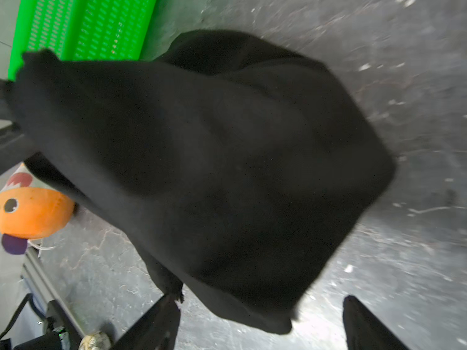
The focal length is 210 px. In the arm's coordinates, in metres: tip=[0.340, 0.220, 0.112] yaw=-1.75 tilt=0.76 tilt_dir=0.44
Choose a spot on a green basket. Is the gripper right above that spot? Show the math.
Green basket: at (90, 30)
Where the gripper would land: (318, 262)
Error right in the image ≈ -0.256 m
Error up in the image ≈ 0.252 m
Image right, in the arm's axes = (cos(yaw), sin(yaw)) = (cos(-1.75), sin(-1.75)) = (-0.178, -0.984)
Image up, in the arm's axes = (-sin(yaw), cos(yaw)) = (0.984, -0.178)
Move = error right · image right + error up · image up = -0.256 · (-0.178, -0.984) + 0.252 · (0.984, -0.178) = (0.294, 0.207) m
Goal = tip + move = (0.340, 0.220) + (0.294, 0.207) = (0.634, 0.427) m
Length of the move = √(0.294² + 0.207²) = 0.360 m
Lined up (within 0.02 m)? 0.360 ≥ 0.02, so no
